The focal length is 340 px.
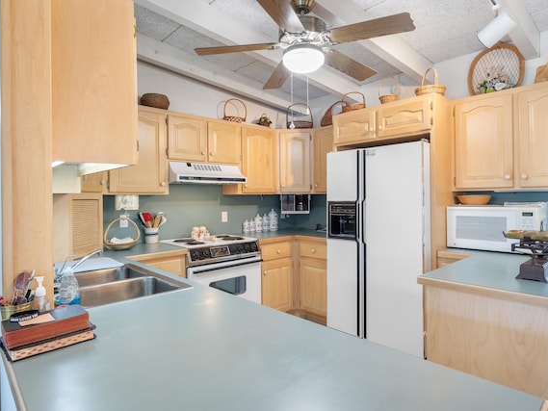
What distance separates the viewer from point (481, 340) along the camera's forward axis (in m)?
1.78

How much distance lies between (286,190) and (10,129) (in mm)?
3082

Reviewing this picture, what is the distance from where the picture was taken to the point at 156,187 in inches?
121

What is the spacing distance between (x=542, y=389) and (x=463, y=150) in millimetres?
1823

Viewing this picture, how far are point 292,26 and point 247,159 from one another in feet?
6.44

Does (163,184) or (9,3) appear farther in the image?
(163,184)

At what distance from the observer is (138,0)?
7.03 ft

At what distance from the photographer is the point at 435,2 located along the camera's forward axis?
7.50 ft

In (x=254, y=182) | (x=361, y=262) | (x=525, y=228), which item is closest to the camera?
(x=525, y=228)

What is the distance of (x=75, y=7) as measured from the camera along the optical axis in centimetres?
122

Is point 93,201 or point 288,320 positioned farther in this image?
point 93,201

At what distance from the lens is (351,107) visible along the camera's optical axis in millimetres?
3266

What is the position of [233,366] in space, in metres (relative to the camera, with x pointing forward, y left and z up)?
(0.88, 0.10, -0.41)

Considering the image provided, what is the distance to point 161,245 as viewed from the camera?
123 inches

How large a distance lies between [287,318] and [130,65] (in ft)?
3.66

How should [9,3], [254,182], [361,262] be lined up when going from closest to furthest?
[9,3]
[361,262]
[254,182]

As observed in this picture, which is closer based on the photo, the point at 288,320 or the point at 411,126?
the point at 288,320

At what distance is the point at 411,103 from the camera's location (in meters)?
2.78

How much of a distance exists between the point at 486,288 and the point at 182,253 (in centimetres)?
219

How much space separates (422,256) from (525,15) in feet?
6.15

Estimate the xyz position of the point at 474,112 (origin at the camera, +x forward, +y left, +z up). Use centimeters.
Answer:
(274, -162, 75)

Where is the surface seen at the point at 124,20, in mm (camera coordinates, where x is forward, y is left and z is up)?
(1306, 567, 703)

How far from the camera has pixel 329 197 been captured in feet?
10.2
